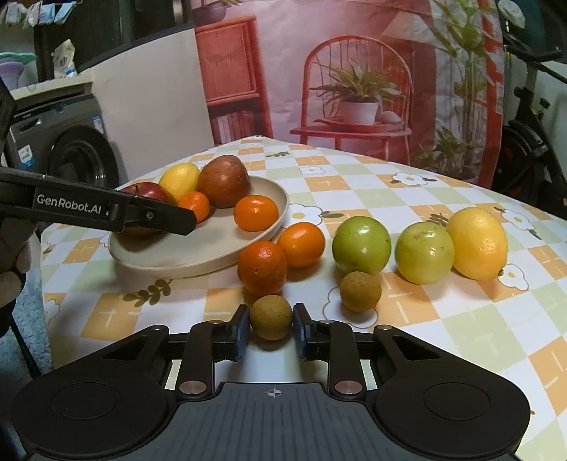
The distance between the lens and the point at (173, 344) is 0.086 m.
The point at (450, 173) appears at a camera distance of 0.903 m.
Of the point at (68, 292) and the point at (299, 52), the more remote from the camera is the point at (299, 52).
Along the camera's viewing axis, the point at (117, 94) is 0.995 m out.
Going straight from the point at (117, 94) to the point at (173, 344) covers 1.424 m.
